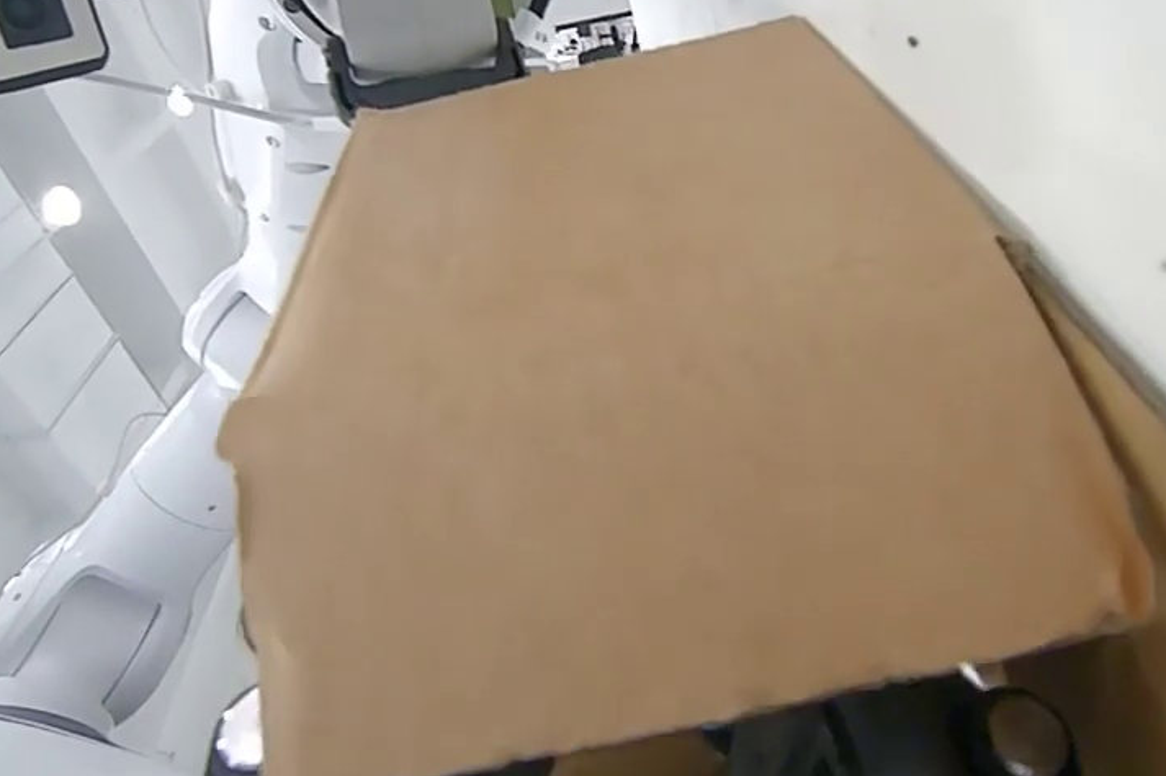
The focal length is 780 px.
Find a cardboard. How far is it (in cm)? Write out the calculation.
Location: (654, 396)
Endpoints: (237, 485), (1034, 308)
Span in the image = √((1034 − 237)² + (485 − 308)²) = 816 px
True span ≈ 6.8 cm
Distance = focal length × true span / span in the image = 780 × 6.8 / 816 = 6.5 cm
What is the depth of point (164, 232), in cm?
525.9
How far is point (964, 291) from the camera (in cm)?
6.6
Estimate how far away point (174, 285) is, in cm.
523.7
